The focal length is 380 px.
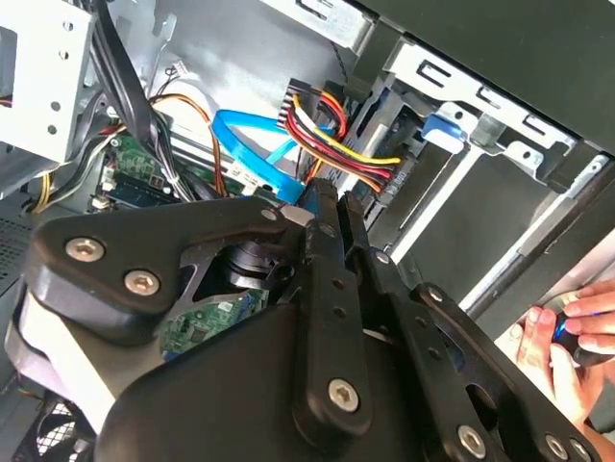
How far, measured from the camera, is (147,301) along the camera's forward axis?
2.62 inches

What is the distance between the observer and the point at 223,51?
0.281 metres

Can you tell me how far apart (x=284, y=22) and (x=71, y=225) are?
0.250 metres

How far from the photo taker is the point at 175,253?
0.263 feet

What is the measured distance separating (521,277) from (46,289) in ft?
0.585

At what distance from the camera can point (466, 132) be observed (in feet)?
0.502

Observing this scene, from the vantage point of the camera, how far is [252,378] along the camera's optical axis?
6.6 centimetres

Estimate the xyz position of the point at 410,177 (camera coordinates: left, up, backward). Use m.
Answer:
(-0.047, 0.023, -0.169)

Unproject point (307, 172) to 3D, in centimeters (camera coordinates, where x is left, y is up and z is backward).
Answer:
(-0.1, 3.8, -25.6)

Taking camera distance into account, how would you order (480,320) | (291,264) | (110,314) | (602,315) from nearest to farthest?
1. (110,314)
2. (291,264)
3. (480,320)
4. (602,315)

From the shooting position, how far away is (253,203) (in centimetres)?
11.3

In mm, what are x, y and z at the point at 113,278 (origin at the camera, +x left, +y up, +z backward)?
(34, -9, -67)

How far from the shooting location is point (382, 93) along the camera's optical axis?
192mm

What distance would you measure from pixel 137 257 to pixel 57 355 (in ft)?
0.071

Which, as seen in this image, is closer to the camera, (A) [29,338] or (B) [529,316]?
(A) [29,338]

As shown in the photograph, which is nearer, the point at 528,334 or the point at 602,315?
the point at 602,315

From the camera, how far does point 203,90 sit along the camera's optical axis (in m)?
0.295

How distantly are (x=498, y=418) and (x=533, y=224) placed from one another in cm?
10.3

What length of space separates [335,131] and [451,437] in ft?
0.604

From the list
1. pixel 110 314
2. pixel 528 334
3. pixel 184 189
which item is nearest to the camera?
pixel 110 314

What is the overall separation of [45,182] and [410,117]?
27.7 centimetres

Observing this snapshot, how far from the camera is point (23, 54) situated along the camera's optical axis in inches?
5.29
